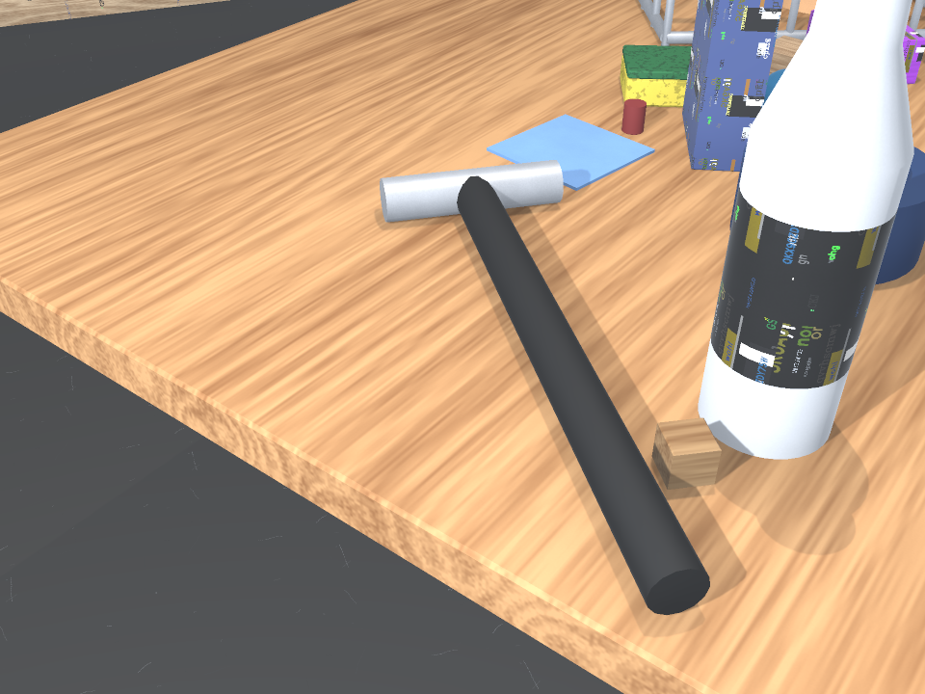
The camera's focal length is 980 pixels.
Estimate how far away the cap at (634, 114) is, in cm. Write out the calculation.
Actual size ≈ 2.5 cm
Edge pixels: (632, 134), (636, 98)
Apparent size = √((636 - 632)² + (134 - 98)²) = 36 px
Distance from the camera = focal length · actual size / apparent size = 980 · 2.5 / 36 = 68.1 cm
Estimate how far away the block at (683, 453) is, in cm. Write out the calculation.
Actual size ≈ 3.1 cm
Edge pixels: (652, 457), (721, 449)
Apparent size = √((721 - 652)² + (457 - 449)²) = 69 px
Distance from the camera = focal length · actual size / apparent size = 980 · 3.1 / 69 = 44.0 cm
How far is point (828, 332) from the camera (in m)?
0.391
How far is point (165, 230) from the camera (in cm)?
59.2
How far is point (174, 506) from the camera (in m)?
1.403
